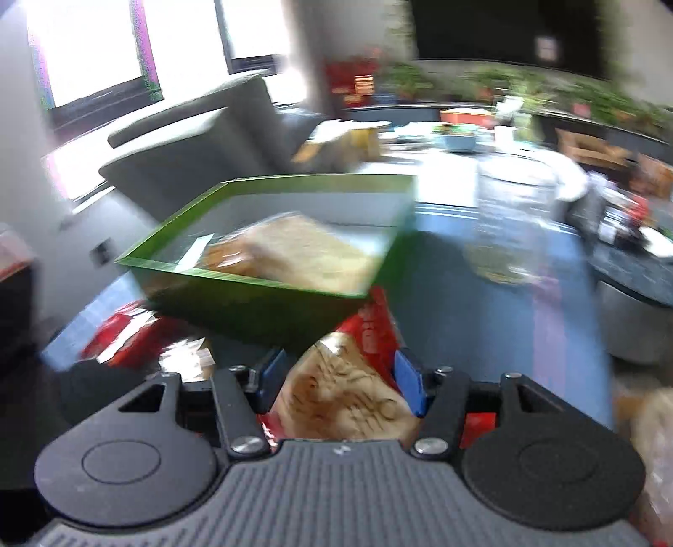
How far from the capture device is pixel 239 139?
0.580 m

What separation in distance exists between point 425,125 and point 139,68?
1371 millimetres

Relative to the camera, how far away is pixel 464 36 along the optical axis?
5.430ft

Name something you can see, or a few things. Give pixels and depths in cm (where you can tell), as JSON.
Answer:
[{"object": "bag", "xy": [349, 391]}, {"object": "mug", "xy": [513, 218], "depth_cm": 21.1}, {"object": "box", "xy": [253, 306], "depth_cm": 21.3}, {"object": "table", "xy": [484, 320], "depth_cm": 22.7}, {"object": "sofa", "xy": [189, 147], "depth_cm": 52.6}, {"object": "loaf", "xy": [307, 252], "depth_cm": 26.8}]

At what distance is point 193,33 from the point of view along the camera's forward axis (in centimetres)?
127.1

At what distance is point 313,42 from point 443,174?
2039mm

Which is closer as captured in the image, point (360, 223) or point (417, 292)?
point (417, 292)

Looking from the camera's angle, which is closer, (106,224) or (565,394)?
(565,394)

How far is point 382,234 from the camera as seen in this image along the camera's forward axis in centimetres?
35.3

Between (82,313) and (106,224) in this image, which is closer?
(82,313)

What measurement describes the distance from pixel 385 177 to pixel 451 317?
175mm

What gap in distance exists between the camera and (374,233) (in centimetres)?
35.7

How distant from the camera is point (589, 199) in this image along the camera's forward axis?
0.604 meters

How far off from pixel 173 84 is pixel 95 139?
591mm

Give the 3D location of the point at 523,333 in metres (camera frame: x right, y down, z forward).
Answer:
(0.140, 0.042, 0.207)

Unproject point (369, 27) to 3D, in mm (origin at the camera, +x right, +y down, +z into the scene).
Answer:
(226, -1961, 1851)

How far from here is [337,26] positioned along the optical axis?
1907 mm

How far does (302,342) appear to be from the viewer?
21.5 centimetres
